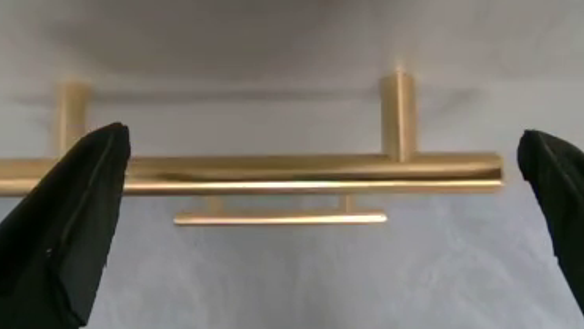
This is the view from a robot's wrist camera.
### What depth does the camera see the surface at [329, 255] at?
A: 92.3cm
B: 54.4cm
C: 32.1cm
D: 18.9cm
B

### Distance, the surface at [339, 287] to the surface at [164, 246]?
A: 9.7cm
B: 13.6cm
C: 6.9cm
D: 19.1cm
D

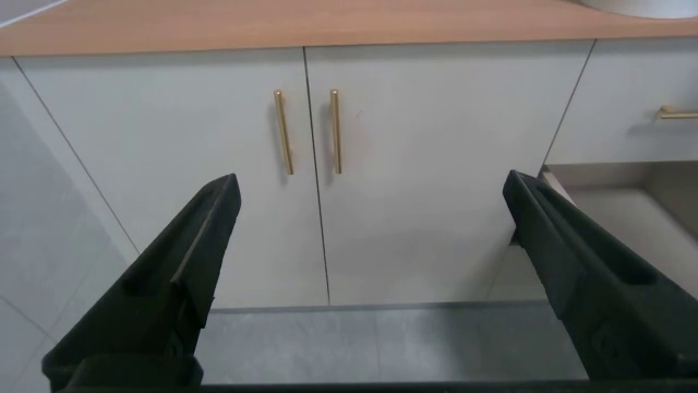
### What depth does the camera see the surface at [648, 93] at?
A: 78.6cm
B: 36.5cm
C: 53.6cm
C

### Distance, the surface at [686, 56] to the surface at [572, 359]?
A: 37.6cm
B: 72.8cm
B

